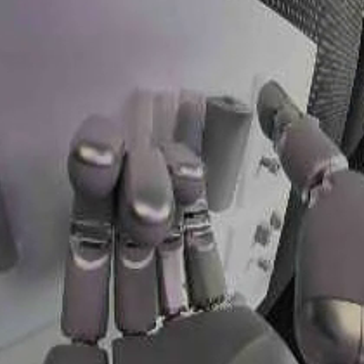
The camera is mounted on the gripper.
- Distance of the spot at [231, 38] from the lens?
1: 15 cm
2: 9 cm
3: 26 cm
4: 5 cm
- 1
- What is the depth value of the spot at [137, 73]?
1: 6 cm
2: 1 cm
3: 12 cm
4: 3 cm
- 3
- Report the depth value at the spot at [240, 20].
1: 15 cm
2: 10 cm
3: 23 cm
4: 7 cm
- 1
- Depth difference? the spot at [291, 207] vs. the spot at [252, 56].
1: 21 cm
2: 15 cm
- 1
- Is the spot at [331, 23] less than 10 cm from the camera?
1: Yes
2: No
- 2
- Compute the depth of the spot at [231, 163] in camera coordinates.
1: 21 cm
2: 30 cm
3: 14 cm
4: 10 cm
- 3
